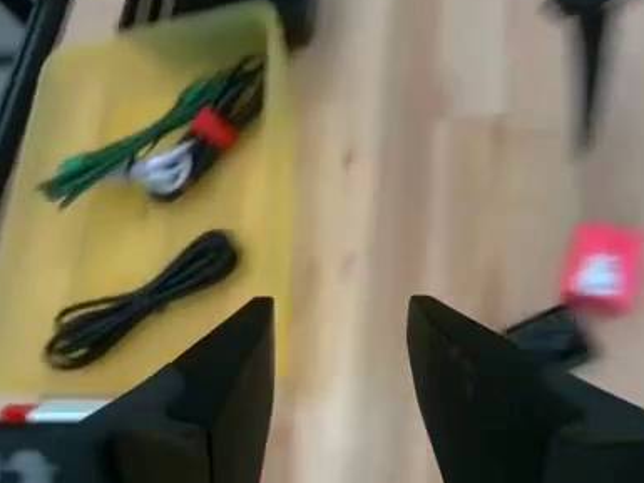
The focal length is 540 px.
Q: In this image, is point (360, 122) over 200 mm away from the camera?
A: Yes
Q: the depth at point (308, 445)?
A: Roughly 316 mm
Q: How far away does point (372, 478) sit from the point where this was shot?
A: Roughly 302 mm
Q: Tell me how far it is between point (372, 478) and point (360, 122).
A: Roughly 229 mm
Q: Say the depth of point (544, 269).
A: Roughly 318 mm
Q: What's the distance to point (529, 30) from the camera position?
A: Roughly 375 mm
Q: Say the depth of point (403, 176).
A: Roughly 360 mm
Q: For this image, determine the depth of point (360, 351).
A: Roughly 328 mm
